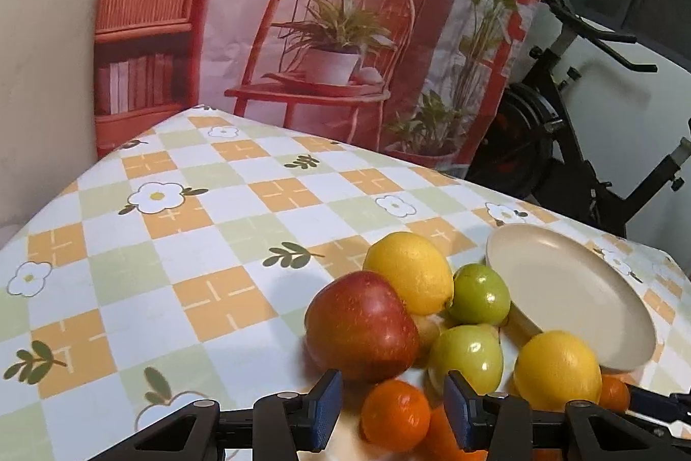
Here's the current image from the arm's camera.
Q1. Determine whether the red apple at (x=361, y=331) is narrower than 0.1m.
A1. yes

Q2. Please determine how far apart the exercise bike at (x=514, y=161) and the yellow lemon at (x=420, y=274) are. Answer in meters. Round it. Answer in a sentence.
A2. The real-world distance between the exercise bike at (x=514, y=161) and the yellow lemon at (x=420, y=274) is approximately 1.30m.

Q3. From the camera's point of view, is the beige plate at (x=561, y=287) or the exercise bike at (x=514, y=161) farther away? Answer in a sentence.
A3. Of the exercise bike at (x=514, y=161) and the beige plate at (x=561, y=287), the more remote from the camera is the exercise bike.

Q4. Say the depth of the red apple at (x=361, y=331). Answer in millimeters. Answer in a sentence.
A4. From where the picture was taken, the red apple at (x=361, y=331) is about 185mm away.

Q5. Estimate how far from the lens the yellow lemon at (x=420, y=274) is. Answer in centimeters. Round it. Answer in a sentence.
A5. The camera sees the yellow lemon at (x=420, y=274) at a depth of 24cm.

